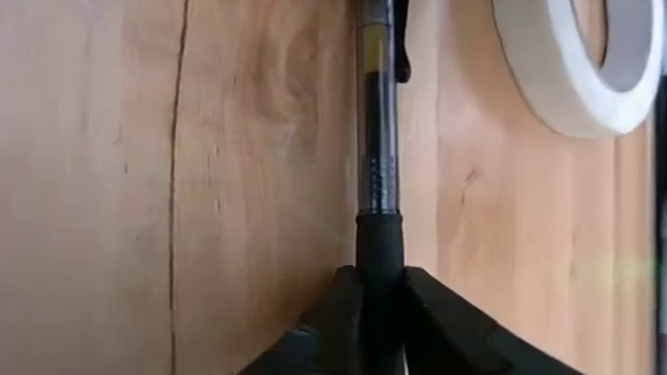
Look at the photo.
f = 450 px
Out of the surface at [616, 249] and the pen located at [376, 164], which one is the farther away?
surface at [616, 249]
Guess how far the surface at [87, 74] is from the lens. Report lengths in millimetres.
80
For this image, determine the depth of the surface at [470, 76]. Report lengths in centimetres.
14.5
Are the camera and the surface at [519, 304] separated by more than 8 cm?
yes
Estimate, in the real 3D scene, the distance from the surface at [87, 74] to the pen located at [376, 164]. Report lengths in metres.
0.059
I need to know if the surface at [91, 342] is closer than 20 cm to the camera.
yes
